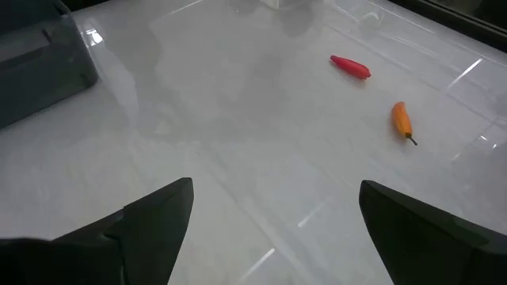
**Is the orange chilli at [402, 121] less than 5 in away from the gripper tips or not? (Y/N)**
N

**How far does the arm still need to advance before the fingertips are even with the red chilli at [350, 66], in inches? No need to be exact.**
10 in

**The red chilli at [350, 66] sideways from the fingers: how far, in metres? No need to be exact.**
0.11 m to the right

